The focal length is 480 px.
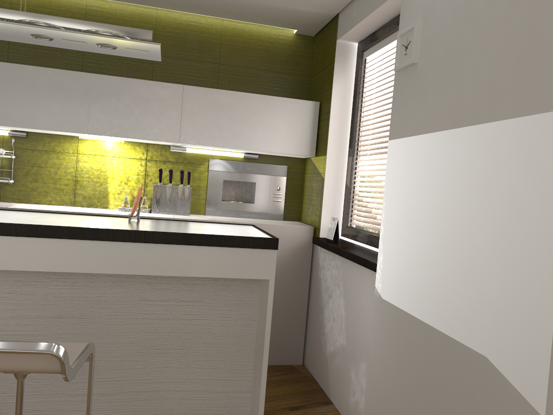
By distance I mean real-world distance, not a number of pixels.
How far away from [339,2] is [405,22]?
1.18 m

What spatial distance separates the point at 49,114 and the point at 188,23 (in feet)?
4.27

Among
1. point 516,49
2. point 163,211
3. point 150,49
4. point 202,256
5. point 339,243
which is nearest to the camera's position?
point 516,49

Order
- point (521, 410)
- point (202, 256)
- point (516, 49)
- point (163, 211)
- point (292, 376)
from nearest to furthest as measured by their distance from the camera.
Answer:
point (521, 410)
point (516, 49)
point (202, 256)
point (292, 376)
point (163, 211)

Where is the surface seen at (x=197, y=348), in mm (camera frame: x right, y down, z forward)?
(-392, 702, 2391)

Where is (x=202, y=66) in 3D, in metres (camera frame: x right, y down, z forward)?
(-0.60, -1.14, 3.88)

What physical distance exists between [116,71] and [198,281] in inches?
84.8

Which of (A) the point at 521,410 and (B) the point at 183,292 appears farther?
(B) the point at 183,292

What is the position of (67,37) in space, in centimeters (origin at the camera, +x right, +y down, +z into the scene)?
(-97, -79, 222)

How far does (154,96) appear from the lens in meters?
3.49

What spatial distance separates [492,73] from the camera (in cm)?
161

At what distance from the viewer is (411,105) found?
2142 mm

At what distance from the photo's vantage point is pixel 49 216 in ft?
7.96

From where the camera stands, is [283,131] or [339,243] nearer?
[339,243]

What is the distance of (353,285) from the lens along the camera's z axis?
2.91 metres

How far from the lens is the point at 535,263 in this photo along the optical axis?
4.49 ft

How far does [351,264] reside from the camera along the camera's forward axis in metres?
2.97

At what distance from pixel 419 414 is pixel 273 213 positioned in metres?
2.38

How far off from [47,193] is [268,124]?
1.78 m

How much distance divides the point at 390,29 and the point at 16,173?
2886 millimetres

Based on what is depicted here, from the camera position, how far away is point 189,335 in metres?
2.38

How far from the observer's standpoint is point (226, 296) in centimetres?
241
